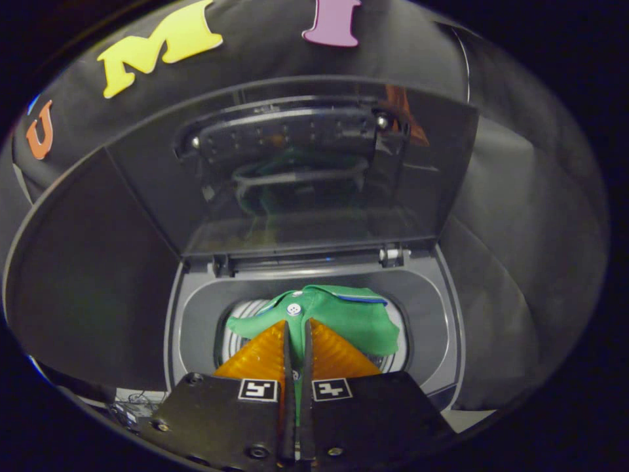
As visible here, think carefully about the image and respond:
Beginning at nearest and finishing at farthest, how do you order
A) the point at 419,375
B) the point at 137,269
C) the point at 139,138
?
1. the point at 139,138
2. the point at 419,375
3. the point at 137,269

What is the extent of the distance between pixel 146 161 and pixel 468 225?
26.26 inches

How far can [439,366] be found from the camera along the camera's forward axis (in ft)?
0.520

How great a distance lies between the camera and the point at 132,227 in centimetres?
21.2

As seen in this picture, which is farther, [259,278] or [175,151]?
[259,278]

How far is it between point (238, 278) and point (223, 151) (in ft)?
0.576

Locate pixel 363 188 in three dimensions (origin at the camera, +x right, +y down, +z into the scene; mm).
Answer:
(47, -51, 192)

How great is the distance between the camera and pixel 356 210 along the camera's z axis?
0.212 metres

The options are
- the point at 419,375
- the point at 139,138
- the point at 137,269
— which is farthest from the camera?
the point at 137,269

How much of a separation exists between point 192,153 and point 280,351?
0.186 meters

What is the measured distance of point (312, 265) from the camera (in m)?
0.259

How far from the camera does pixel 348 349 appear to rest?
9.9 cm

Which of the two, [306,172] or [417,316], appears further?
[417,316]

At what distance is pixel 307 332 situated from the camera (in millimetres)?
119

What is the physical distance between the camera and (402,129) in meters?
0.144

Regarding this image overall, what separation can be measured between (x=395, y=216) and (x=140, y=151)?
0.909 ft

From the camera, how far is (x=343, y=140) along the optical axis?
154 millimetres

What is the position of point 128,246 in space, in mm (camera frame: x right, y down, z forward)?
(-254, 15, 205)

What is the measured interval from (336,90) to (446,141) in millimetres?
114

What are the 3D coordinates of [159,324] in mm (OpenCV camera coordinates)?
(-224, 150, 218)

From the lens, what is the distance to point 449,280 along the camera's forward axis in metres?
0.218

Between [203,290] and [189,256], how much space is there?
5.8 cm

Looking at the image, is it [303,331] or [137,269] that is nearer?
[303,331]
